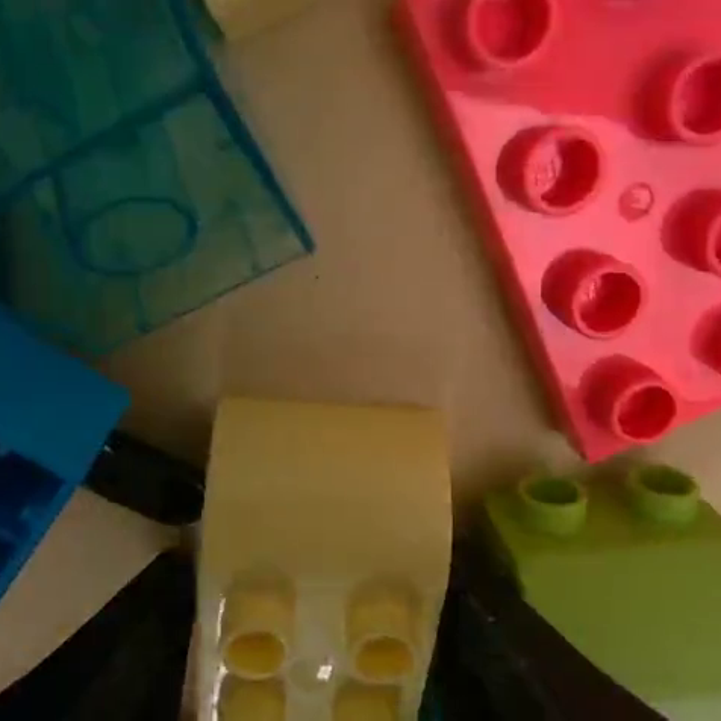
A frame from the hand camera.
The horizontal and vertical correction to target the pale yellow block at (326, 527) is 0 in right and 1 in up.
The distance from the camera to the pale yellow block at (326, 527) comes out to 3 in.
